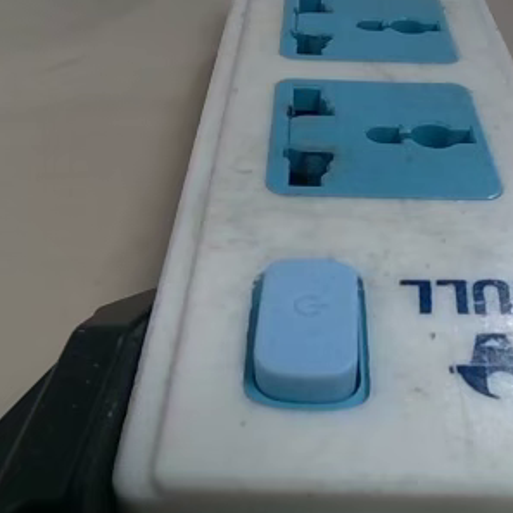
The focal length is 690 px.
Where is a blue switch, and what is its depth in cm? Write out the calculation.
Position in the image: (304, 351)
Edges: (251, 334), (363, 334)
Size in pixels = 363 - 251 = 112 px
Physical size ≈ 1.2 cm
Depth = focal length * physical size / size in pixels = 690 * 1.2 / 112 = 7.4 cm
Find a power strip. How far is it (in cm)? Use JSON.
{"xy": [401, 420], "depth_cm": 6.7}
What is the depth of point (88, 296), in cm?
11.4
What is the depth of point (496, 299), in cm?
7.8
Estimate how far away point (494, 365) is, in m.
0.072
